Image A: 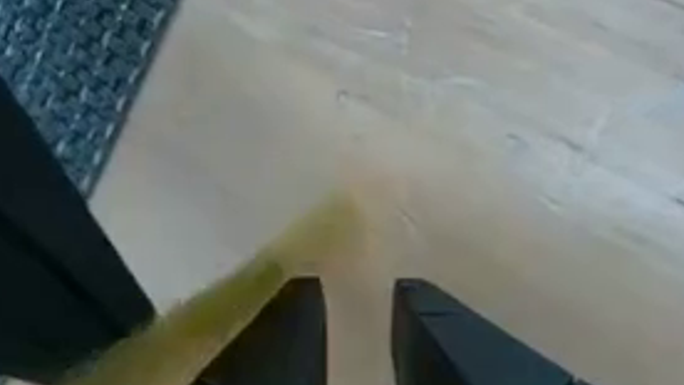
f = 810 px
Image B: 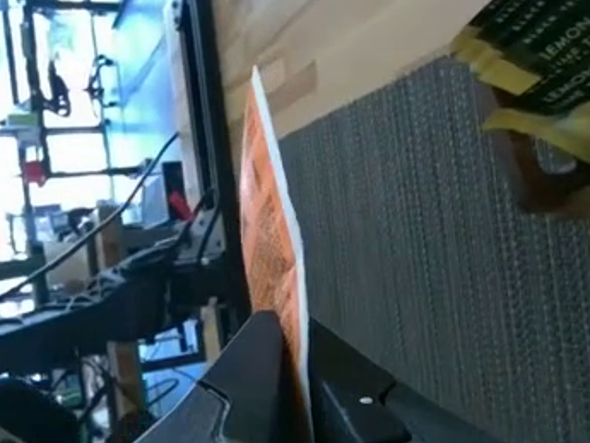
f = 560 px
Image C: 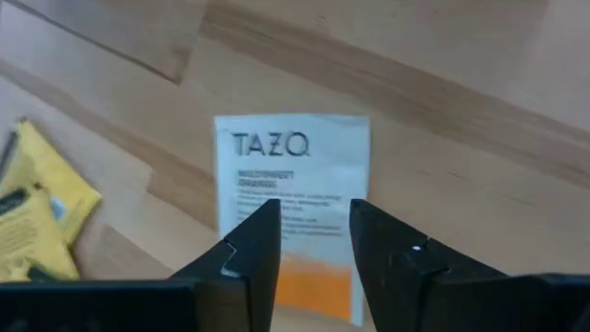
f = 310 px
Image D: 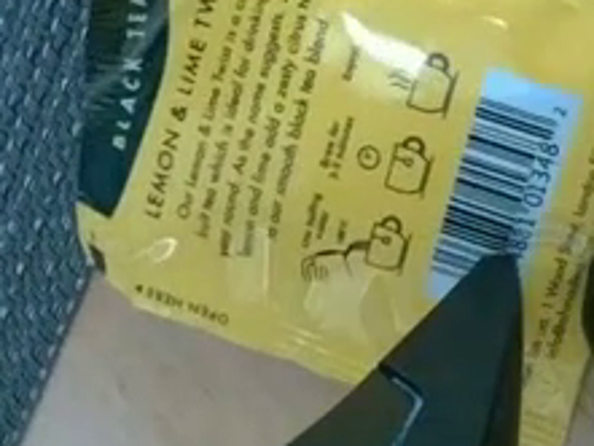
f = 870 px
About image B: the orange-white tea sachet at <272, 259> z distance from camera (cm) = 10.6
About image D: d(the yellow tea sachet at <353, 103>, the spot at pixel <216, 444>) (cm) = 6.8
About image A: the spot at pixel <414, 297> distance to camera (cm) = 10.0
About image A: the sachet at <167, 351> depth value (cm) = 13.3
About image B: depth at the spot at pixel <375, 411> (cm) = 6.8
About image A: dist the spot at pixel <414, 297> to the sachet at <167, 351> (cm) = 5.3
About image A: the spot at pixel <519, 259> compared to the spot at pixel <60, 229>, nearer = spot at pixel <60, 229>
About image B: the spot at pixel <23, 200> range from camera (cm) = 413.4
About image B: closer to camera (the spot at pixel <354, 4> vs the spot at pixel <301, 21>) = spot at pixel <354, 4>
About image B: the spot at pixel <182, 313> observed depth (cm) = 61.3
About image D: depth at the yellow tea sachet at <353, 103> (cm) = 11.1
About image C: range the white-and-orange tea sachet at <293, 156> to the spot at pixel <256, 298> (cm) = 7.7
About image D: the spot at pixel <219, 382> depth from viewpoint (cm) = 15.1
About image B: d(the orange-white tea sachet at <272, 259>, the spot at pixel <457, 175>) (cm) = 26.1
